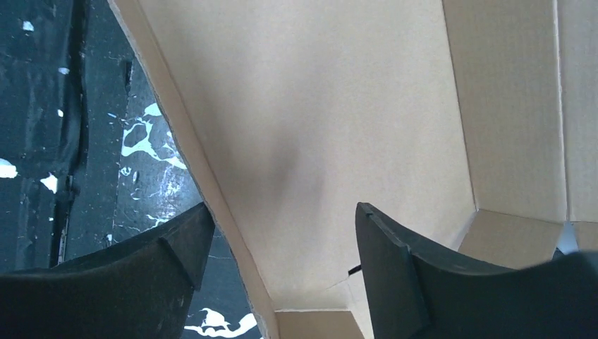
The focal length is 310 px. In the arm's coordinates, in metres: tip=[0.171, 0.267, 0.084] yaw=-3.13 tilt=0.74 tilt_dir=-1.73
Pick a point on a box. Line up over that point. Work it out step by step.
Box: pixel (405, 105)
Going straight down, the gripper lands at: (274, 187)
Error right in the image ≈ 0.096 m
Error up in the image ≈ 0.054 m
Image right, in the arm's axes = (cos(yaw), sin(yaw)) = (cos(-3.13), sin(-3.13)) = (-1.000, -0.012)
Image up, in the arm's axes = (-sin(yaw), cos(yaw)) = (0.012, -1.000)
Move = error right × image right + error up × image up = 0.096 × (-1.000, -0.012) + 0.054 × (0.012, -1.000) = (-0.095, -0.055) m
New position = tip + move = (0.171, 0.267) + (-0.095, -0.055) = (0.076, 0.212) m
Distance to move = √((-0.095)² + (-0.055)²) = 0.110 m
Lined up before moving (within 0.02 m)? 0.110 ≥ 0.02, so no
